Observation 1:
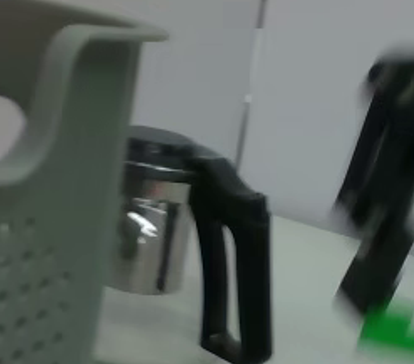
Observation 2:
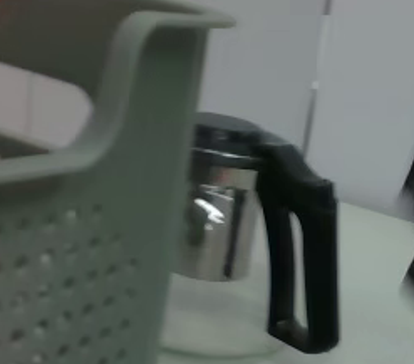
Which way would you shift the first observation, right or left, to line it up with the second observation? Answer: right
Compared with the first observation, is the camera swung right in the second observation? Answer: no
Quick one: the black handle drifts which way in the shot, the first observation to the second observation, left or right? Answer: right
